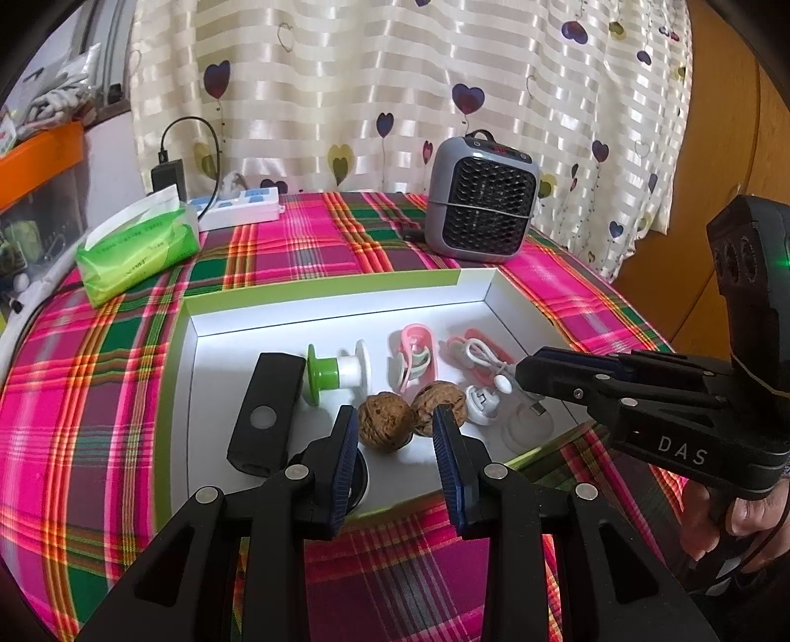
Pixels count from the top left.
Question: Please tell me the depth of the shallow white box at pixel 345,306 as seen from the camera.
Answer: 21 centimetres

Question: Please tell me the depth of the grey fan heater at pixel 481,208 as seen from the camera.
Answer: 28 centimetres

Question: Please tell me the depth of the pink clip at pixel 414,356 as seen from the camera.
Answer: 18 centimetres

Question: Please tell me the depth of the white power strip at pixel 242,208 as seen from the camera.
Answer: 32 centimetres

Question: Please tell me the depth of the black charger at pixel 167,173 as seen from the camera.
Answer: 26 centimetres

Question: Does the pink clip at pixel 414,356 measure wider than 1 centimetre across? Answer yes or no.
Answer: Yes

